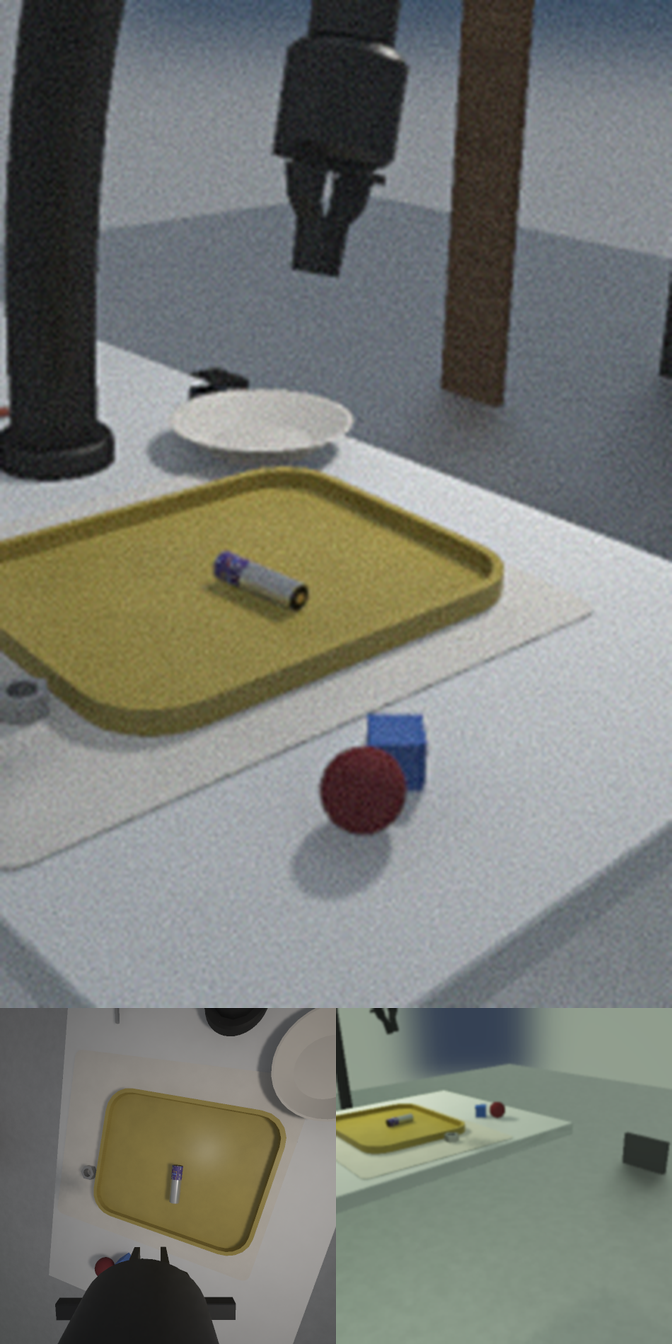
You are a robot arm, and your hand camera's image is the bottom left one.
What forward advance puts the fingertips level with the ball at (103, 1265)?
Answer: ~21.4 cm
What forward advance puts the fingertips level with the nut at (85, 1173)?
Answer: ~24.2 cm
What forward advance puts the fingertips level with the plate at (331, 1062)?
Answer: ~13.0 cm
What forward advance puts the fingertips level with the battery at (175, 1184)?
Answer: ~17.7 cm
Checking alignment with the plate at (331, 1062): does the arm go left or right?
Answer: right
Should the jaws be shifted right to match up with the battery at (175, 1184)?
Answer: yep
